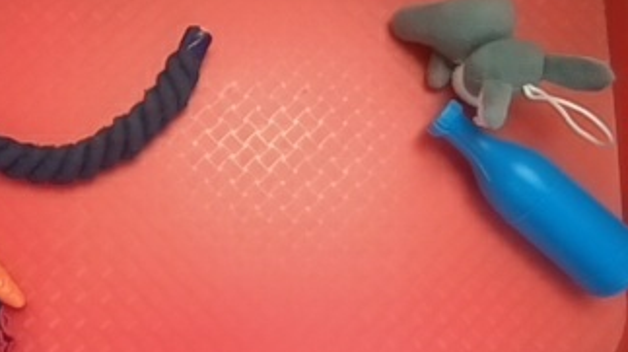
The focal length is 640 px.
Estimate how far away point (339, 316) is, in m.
0.293
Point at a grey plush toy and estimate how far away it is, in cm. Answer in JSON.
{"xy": [469, 28], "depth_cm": 27.8}
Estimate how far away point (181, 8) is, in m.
0.311
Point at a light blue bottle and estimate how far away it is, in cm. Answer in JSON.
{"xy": [580, 236], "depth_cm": 27.5}
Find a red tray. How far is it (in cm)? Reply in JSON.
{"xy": [296, 265], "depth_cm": 29.5}
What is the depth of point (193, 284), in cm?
29.3
